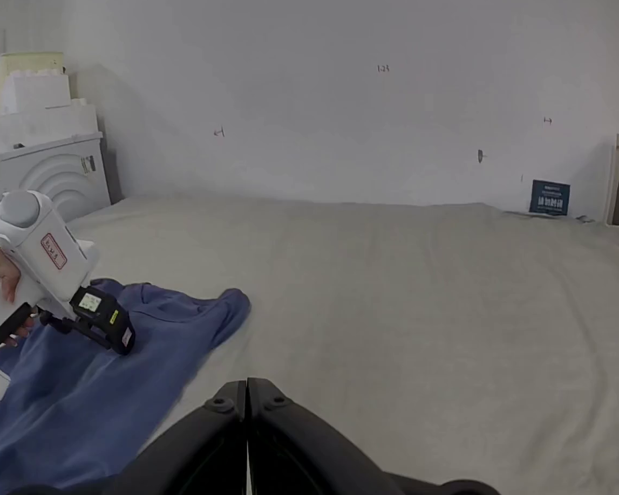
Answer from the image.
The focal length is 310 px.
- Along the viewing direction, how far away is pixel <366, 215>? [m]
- 0.872 m
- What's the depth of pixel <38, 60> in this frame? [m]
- 0.858 m
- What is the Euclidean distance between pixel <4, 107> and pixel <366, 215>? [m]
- 1.435 m
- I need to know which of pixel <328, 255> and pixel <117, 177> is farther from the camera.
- pixel <117, 177>
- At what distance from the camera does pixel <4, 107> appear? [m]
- 0.703 m
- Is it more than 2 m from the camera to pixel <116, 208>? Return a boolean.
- false
